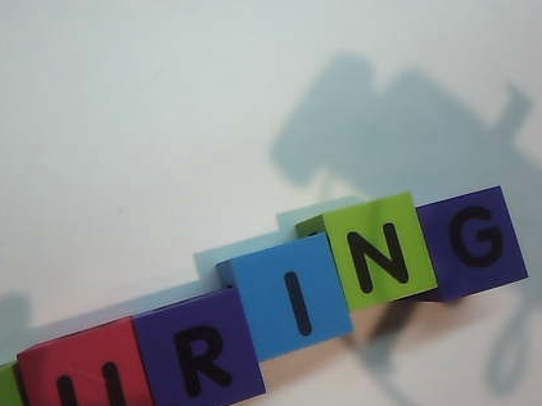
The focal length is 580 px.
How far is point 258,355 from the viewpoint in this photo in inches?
10.79

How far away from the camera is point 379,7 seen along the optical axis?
372 mm

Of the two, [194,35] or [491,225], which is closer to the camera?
[491,225]

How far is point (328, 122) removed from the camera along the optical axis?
1.158 ft

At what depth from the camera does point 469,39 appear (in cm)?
38.3

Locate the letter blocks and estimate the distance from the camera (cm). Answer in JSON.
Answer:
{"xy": [208, 356], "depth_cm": 26.8}

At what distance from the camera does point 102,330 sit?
0.851ft

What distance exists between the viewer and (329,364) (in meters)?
0.33

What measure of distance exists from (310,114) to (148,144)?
9.8 cm

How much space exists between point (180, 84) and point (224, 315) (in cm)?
14.1

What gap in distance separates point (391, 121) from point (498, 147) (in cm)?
7.3

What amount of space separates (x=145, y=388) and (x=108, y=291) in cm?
6.9

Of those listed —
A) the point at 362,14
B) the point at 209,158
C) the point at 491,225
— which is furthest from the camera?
the point at 362,14

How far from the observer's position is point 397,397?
338 mm

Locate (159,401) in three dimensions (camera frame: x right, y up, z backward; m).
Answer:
(-0.050, -0.089, -0.260)

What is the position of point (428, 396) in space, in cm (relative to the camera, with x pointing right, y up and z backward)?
(9.0, -11.1, -34.2)

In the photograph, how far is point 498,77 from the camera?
1.259ft

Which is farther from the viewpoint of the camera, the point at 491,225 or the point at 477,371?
the point at 477,371
